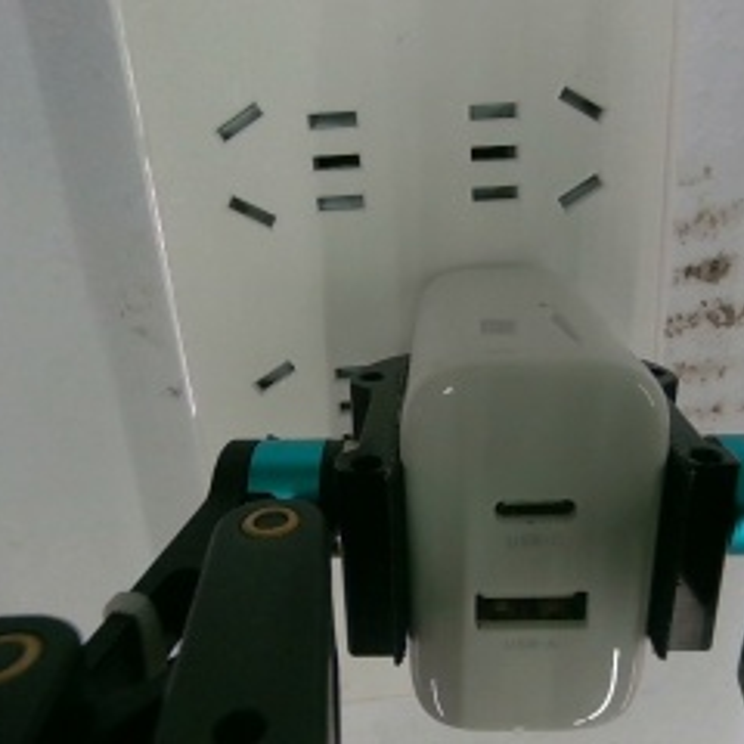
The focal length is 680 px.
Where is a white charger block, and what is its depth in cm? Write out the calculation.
Location: (534, 416)
Opposite edges: (407, 497), (658, 497)
Size in pixels = 658 - 407 = 251 px
Real size: about 2.8 cm
Depth = focal length * real size / size in pixels = 680 * 2.8 / 251 = 7.6 cm
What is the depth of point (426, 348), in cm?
7.8
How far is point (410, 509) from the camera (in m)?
0.078
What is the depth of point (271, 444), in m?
0.085
